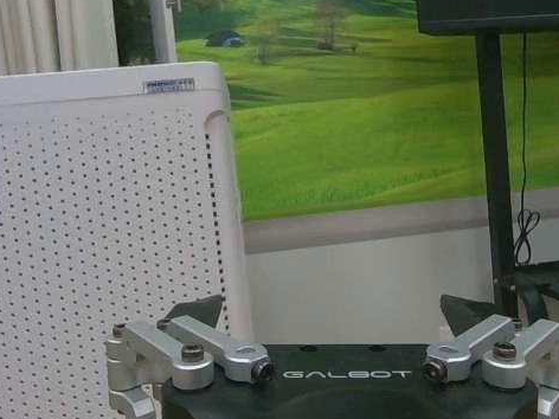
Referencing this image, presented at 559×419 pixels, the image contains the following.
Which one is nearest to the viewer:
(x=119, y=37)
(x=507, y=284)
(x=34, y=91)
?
(x=34, y=91)

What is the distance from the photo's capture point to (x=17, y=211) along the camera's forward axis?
66.7 centimetres

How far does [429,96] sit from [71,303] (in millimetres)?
961

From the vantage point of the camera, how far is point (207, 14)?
3.829 feet

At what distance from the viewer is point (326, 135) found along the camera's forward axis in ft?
3.928

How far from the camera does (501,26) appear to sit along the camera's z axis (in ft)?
3.070

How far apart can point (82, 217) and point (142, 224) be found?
0.273ft

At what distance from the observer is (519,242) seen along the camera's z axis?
1223 mm

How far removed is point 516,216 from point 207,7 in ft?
3.217

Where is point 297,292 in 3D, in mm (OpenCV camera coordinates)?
(49, 219, 1229)

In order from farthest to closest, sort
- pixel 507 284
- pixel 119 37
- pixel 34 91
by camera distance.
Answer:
pixel 119 37 > pixel 507 284 > pixel 34 91

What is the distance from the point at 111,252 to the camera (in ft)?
2.216

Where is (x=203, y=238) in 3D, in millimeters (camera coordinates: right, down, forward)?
(-109, 42, 680)

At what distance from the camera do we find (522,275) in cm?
111.2

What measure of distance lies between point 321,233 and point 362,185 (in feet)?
0.547

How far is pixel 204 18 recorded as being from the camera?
1.168 metres

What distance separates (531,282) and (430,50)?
63.2 cm

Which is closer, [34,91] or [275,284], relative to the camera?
[34,91]

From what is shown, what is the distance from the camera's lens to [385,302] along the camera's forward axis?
4.055 ft

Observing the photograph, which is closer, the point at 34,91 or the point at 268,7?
the point at 34,91

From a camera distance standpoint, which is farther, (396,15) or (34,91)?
(396,15)

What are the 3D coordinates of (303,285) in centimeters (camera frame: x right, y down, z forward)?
(6.5, 20.0, 122.8)

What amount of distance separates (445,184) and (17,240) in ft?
3.214
